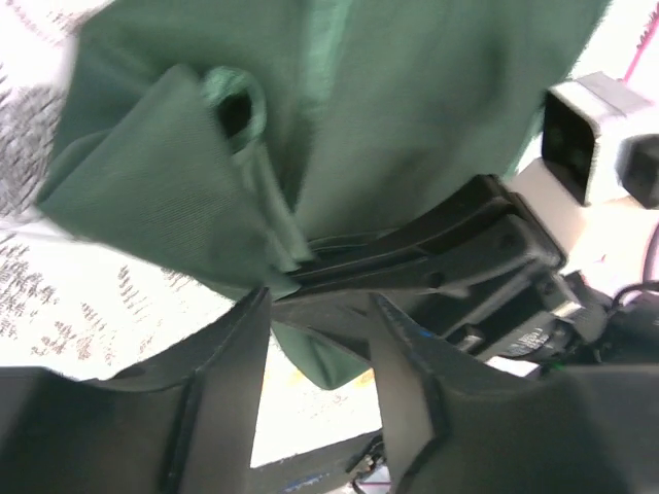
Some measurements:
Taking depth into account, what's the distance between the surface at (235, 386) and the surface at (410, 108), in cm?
15.4

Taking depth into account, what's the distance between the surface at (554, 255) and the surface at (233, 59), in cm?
14.1

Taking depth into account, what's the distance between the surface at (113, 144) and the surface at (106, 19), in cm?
3.8

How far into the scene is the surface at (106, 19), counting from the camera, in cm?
10.5

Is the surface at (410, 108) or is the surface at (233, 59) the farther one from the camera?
surface at (410, 108)

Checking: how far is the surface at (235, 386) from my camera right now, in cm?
8.4

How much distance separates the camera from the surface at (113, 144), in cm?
9.5

